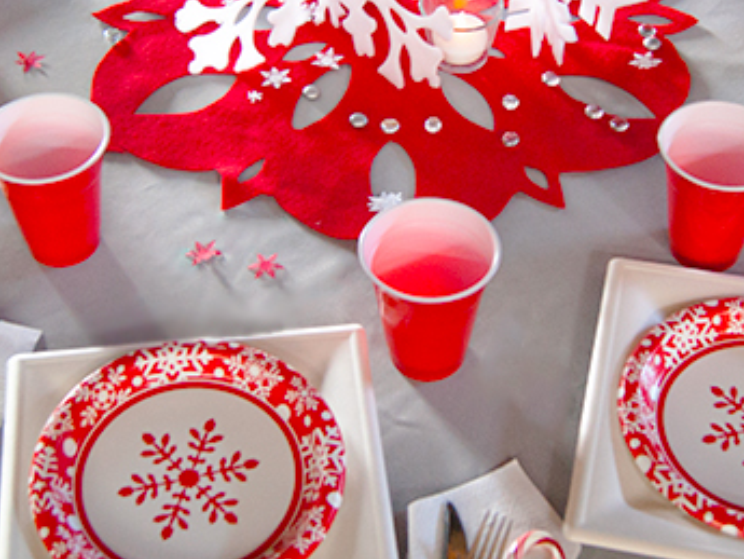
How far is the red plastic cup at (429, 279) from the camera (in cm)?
89.9
